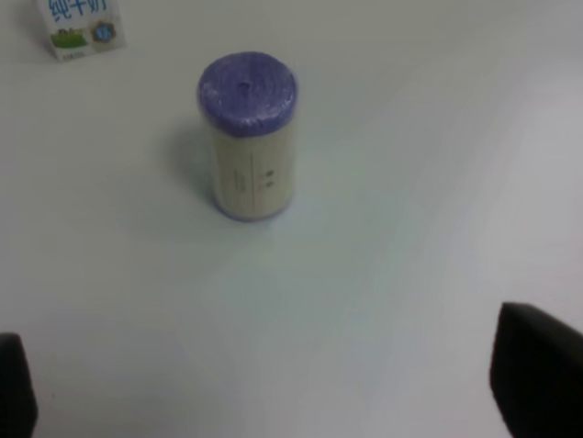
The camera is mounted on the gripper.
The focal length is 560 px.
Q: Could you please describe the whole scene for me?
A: A pale cylinder with a purple-blue top stands on a smooth, light surface. Part of a white carton with blue characters and a green picture shows in the top left corner. Dark gripper tips are visible at the lower left and lower right edges.
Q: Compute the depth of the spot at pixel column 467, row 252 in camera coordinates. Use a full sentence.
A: The range from the camera to the spot at pixel column 467, row 252 is 16.2 inches.
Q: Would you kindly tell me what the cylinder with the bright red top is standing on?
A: The cylinder's top is actually purple-blue rather than red, and it is standing on a pale, smooth surface.
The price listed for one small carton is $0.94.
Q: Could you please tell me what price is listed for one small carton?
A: The listed price for one small carton is $0.94.
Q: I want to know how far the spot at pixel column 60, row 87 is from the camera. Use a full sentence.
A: The z-distance from the camera to the spot at pixel column 60, row 87 is 19.8 inches.
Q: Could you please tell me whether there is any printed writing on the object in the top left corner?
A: Yes, the object in the top left corner has printed characters on it.
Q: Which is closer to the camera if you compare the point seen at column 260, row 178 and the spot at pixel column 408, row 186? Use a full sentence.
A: Between the spot at pixel column 408, row 186 and the point seen at column 260, row 178, the nearer to the camera turns out to be the point seen at column 260, row 178.
